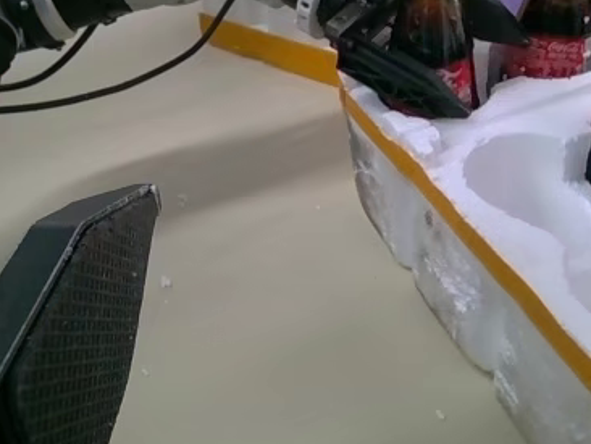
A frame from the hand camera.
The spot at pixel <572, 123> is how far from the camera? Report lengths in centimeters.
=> roughly 33.7 cm
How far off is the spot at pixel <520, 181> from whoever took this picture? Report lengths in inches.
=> roughly 13.5 in
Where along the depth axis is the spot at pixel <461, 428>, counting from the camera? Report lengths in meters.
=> roughly 0.328 m
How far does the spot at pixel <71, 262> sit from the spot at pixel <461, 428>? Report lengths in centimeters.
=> roughly 29.5 cm
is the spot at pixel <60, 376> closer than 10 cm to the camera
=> yes
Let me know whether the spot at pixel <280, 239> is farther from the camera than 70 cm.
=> no
